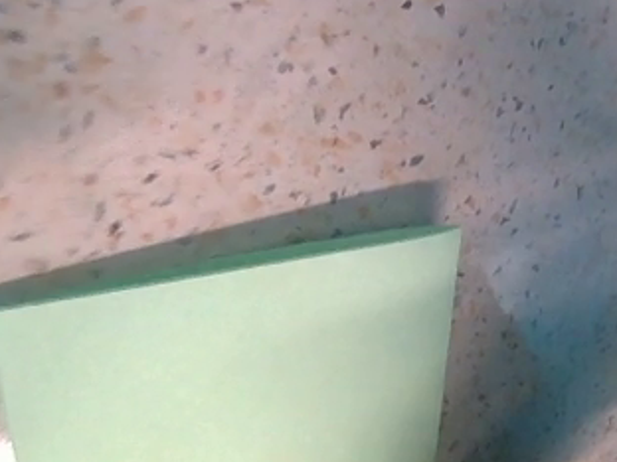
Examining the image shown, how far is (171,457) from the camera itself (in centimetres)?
15.7

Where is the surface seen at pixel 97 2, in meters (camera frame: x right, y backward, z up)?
(-0.032, -0.128, 0.035)

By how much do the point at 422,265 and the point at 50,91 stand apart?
0.09 meters

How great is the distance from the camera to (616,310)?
221 mm

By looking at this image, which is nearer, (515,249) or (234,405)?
(234,405)

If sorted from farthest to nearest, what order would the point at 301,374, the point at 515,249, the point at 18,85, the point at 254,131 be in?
the point at 515,249
the point at 301,374
the point at 254,131
the point at 18,85

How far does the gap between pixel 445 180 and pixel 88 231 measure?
0.08m

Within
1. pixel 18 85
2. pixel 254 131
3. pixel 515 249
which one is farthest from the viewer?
pixel 515 249

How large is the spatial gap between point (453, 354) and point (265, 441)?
53 mm

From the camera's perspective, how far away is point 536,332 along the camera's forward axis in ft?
0.67

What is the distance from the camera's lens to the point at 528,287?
0.20m

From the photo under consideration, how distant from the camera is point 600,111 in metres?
0.19

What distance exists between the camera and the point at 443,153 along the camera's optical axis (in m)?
0.17

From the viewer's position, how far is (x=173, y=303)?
14.8cm

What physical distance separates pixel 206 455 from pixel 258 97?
7.4 centimetres

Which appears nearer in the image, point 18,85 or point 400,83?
point 18,85

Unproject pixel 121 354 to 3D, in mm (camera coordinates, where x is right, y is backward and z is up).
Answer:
(-34, -146, -23)

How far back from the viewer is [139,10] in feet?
0.43

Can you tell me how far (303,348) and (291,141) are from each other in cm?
4.5

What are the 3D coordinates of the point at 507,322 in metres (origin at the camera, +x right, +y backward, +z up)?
(0.052, -0.198, -0.024)

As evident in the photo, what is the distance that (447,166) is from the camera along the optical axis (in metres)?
0.17

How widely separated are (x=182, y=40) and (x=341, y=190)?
44mm

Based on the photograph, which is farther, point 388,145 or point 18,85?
point 388,145
